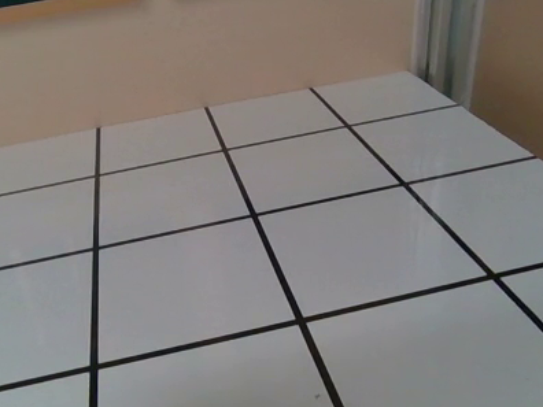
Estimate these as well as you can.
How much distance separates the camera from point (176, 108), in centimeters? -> Close to 49.9 cm.
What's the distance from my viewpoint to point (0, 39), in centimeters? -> 43.4 cm or so.
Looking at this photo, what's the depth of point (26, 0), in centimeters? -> Roughly 42.7 cm.
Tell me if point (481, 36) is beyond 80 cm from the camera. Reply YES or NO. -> NO.
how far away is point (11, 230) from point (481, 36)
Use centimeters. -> roughly 40.9 cm
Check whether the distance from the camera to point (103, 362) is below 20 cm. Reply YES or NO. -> NO.
